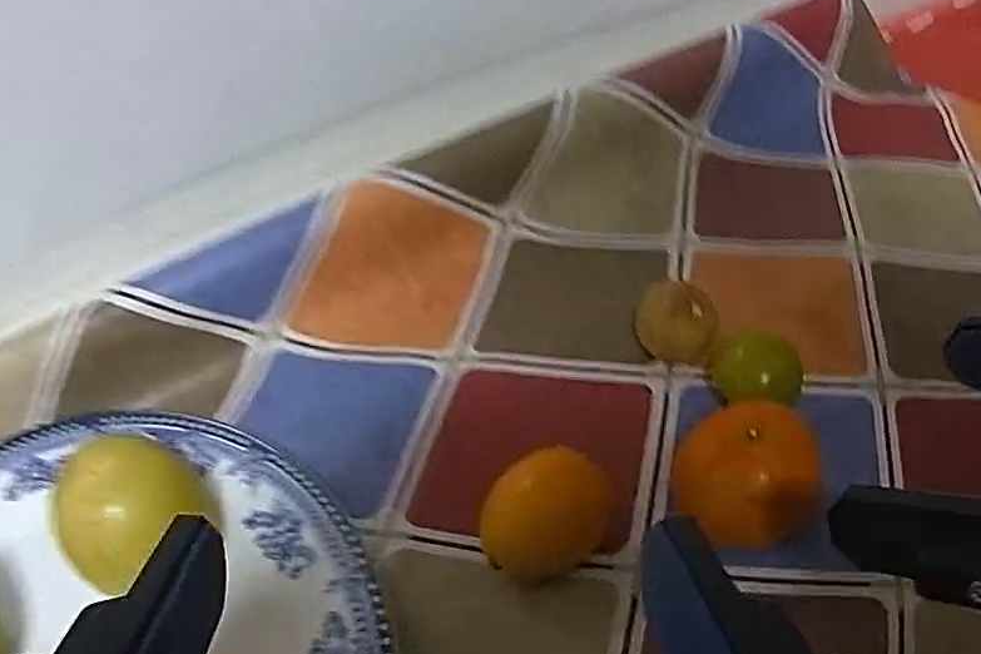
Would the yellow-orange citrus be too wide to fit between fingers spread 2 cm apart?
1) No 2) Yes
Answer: 2) Yes
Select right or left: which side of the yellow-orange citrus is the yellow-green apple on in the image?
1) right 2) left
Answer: 2) left
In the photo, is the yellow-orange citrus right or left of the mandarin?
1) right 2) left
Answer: 2) left
